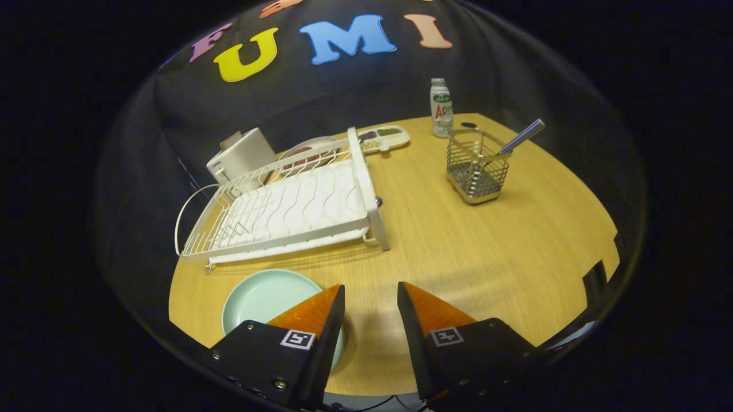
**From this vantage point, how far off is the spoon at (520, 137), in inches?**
6.3 inches.

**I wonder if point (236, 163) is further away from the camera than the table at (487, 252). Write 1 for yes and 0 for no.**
1

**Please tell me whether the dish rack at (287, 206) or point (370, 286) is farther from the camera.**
The dish rack at (287, 206).

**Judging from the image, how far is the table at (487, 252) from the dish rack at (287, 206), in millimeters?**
360 millimeters.

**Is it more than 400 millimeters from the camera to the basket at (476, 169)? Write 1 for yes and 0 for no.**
0

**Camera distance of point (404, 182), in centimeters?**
34.5 centimeters.

